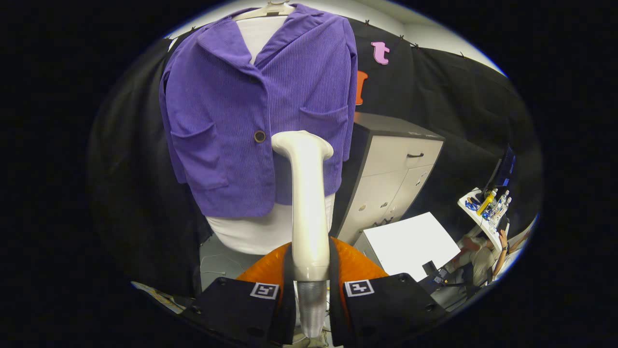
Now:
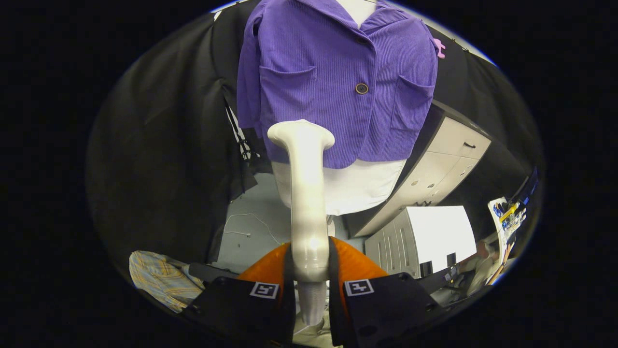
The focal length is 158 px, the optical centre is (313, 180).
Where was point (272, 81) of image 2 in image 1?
[181, 145]
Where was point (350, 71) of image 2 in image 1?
[246, 119]
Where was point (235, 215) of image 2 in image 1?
[207, 256]
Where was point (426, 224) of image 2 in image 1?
[390, 241]
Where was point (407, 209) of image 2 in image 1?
[365, 231]
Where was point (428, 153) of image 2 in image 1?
[365, 178]
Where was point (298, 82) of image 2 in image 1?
[202, 142]
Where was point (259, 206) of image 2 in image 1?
hidden
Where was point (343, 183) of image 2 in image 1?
[277, 225]
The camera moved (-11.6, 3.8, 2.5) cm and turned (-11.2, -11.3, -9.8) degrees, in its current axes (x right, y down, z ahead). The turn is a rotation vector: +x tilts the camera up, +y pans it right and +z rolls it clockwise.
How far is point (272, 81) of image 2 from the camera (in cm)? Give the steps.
Match in image 1: (181, 145)
Lens distortion: too large to triangulate
Depth by eye ≈ 22.1 cm
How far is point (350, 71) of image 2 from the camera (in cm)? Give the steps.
Match in image 1: (246, 119)
Lens distortion: too large to triangulate
Depth by eye ≈ 21.7 cm
